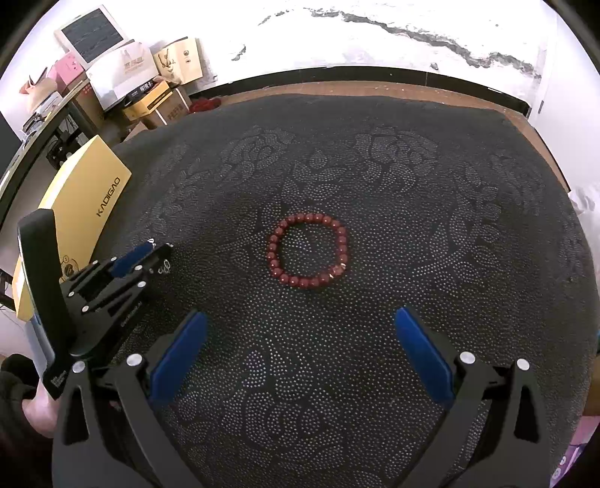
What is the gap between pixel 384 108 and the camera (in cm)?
25.2

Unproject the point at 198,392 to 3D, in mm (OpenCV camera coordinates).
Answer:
(-82, 116, 143)

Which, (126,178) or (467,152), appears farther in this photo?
(126,178)

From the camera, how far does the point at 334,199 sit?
0.649ft

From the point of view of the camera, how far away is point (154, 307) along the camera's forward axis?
0.18 metres

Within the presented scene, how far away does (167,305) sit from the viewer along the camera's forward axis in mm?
183

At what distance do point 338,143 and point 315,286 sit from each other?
0.525ft

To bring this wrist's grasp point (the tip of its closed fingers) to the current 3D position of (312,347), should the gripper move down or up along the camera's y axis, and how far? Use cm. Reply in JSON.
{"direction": "down", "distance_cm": 3.2}

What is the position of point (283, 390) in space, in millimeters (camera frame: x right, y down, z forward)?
(-12, 98, 136)

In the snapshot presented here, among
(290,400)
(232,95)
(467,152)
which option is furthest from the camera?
(232,95)

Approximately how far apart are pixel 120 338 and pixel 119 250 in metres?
0.18

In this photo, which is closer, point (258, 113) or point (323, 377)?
point (323, 377)

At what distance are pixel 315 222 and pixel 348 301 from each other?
71 millimetres

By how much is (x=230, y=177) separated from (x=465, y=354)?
25.5 cm

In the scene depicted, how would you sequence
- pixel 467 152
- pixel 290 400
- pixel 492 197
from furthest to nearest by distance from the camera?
pixel 467 152, pixel 492 197, pixel 290 400

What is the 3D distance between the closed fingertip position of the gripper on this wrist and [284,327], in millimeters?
37

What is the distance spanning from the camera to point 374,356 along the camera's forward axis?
0.14 meters

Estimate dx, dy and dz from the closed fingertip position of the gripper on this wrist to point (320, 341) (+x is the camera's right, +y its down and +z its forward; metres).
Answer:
(0.012, 0.028, 0.018)

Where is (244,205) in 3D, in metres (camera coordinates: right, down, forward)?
(-0.055, -0.040, 0.216)

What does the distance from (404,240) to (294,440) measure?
0.556 ft

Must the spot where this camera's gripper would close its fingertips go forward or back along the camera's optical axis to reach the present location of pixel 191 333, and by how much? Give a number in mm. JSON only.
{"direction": "back", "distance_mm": 37}

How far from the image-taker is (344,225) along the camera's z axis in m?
0.18

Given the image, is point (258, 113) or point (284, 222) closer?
point (284, 222)

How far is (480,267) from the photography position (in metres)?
0.14

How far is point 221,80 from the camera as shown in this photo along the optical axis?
1.27 metres

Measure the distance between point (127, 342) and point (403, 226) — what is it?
0.940 ft

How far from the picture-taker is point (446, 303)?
0.14 m
